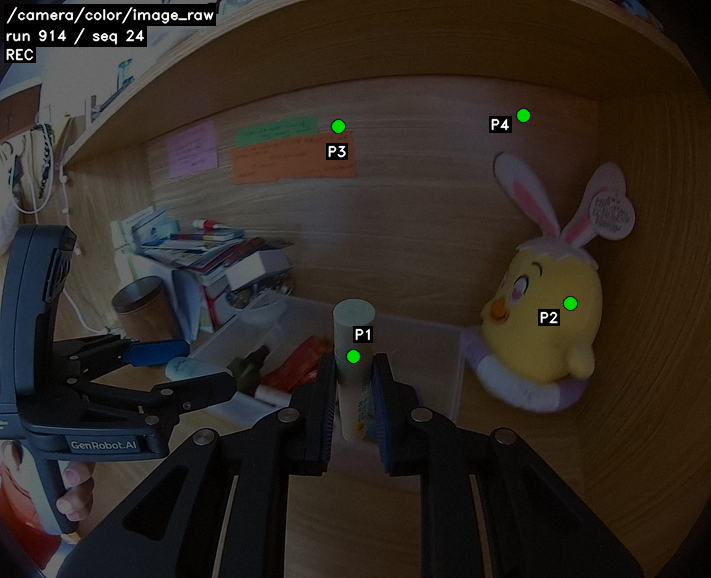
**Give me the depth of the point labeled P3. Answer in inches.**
12.1 in.

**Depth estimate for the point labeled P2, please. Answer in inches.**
7.1 in.

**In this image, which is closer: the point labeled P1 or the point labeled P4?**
The point labeled P1.

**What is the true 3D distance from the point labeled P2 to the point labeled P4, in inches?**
8.8 in.

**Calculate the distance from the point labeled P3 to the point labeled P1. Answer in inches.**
12.3 in.

